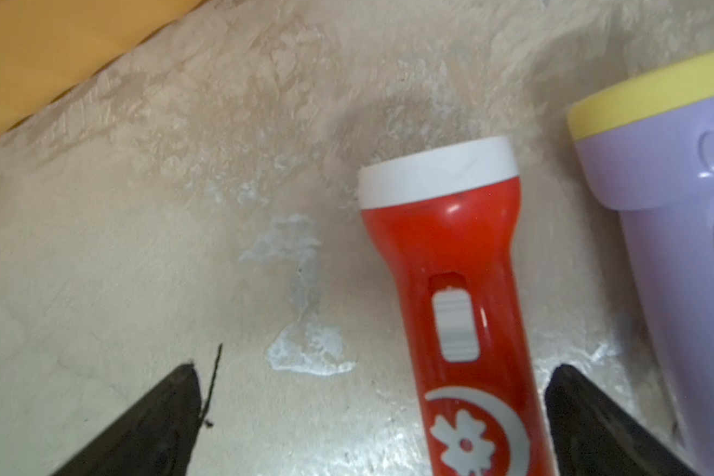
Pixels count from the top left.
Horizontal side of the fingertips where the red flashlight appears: right
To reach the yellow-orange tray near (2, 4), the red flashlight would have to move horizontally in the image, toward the left.
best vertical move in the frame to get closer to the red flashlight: up
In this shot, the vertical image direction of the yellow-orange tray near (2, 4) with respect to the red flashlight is up.
